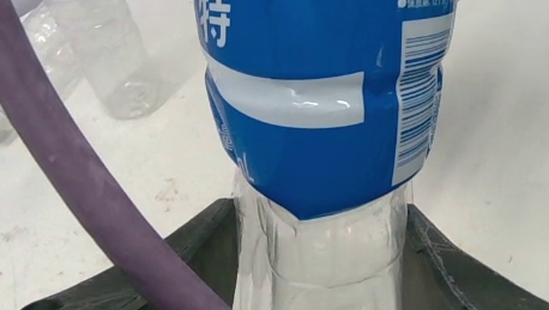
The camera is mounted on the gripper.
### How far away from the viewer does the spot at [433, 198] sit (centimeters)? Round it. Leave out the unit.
46

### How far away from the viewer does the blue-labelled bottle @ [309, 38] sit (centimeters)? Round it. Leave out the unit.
9

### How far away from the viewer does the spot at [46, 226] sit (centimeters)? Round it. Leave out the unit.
48

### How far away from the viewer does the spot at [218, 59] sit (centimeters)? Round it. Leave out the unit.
10

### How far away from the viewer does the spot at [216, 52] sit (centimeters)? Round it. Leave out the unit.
10

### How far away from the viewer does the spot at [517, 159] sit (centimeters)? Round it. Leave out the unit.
48

